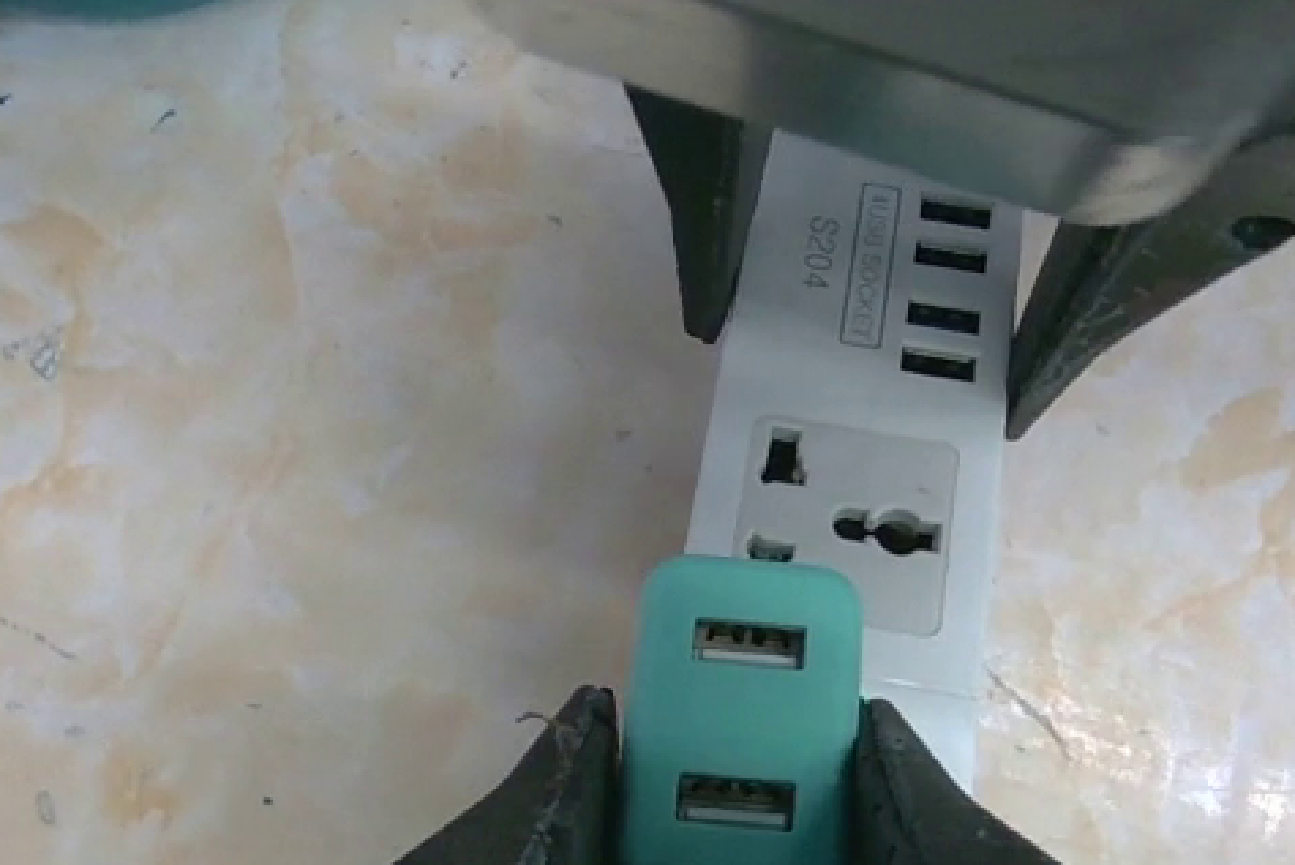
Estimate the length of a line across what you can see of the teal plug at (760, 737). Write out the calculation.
Physical size ≈ 2.5 cm
Edge pixels: (624, 727), (852, 745)
Size in the image = √((852 - 624)² + (745 - 727)²) = 229 px
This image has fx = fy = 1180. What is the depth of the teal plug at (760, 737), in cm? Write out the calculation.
Depth = focal length · physical size / size in the image = 1180 · 2.5 / 229 = 12.9 cm
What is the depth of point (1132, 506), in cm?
22.7
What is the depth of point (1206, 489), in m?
0.229
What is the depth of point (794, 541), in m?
0.186
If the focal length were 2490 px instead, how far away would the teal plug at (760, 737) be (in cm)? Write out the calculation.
Depth = focal length · physical size / size in the image = 2490 · 2.5 / 229 = 27.2 cm
